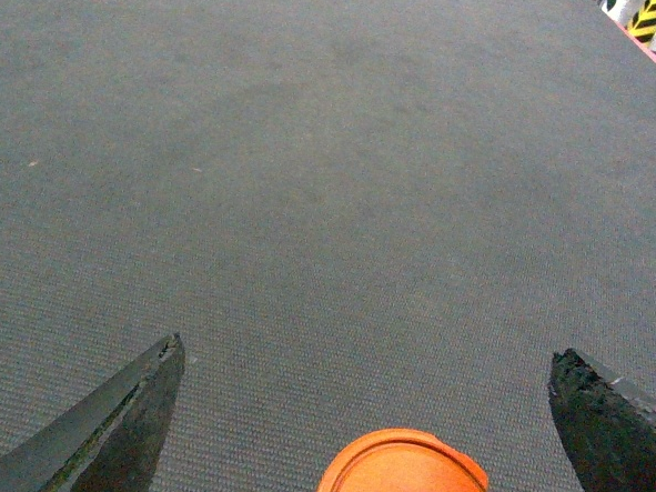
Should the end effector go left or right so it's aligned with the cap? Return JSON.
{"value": "right"}

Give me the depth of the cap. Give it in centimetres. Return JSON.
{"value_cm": 9.5}

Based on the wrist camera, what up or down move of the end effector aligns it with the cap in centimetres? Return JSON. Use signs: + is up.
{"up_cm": -1.9}

